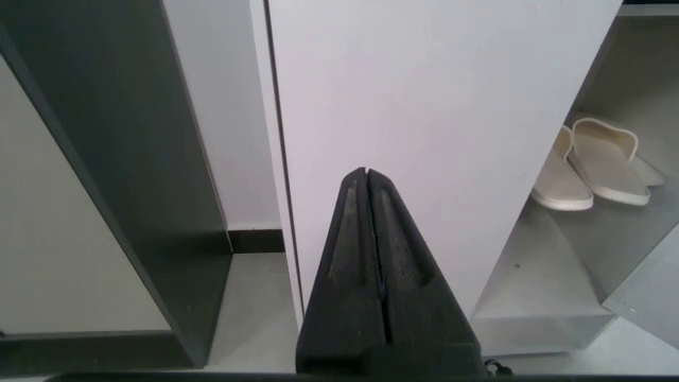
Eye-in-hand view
How far is the spot at <375, 134> from where the picture was taken?
(A) 29.1 centimeters
(B) 17.1 centimeters
(C) 10.1 centimeters
(A)
camera to the spot at <525, 82> distance pls
(A) 15.3 centimeters
(B) 26.6 centimeters
(B)
How far away from the viewer does the spot at <353, 54> sit?
(A) 5.2 centimeters
(B) 24.7 centimeters
(C) 2.4 centimeters
(D) 11.3 centimeters
(B)
Where along the depth axis is the spot at <547, 203>, counting from the camera?
(A) 18.8 centimeters
(B) 39.2 centimeters
(B)
